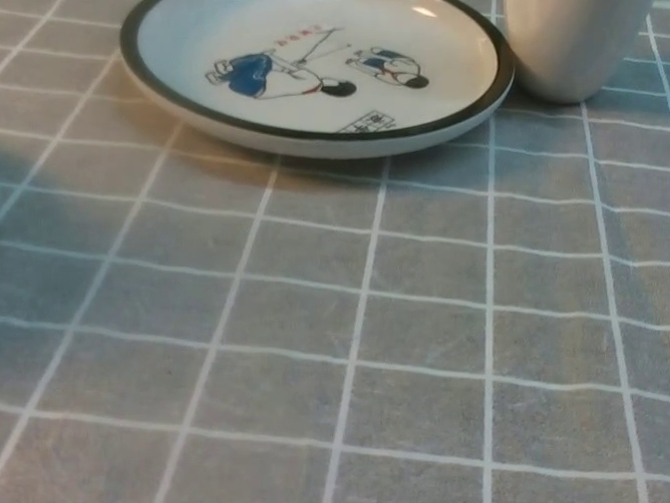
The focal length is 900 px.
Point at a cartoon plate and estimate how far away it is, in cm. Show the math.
Pixel: (316, 68)
Opposite edges: (118, 39), (509, 82)
Apparent size = sqrt((509 - 118)^2 + (82 - 39)^2) = 393 px
Actual size ≈ 18.6 cm
Depth = focal length * actual size / apparent size = 900 * 18.6 / 393 = 42.6 cm
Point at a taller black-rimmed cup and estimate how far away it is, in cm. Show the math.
Pixel: (582, 26)
Opposite edges: (502, 25), (642, 25)
Apparent size = 642 - 502 = 140 px
Actual size ≈ 7.0 cm
Depth = focal length * actual size / apparent size = 900 * 7.0 / 140 = 45.0 cm
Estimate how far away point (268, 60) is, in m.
0.464
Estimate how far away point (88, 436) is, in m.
0.282
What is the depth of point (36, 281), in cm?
33.1
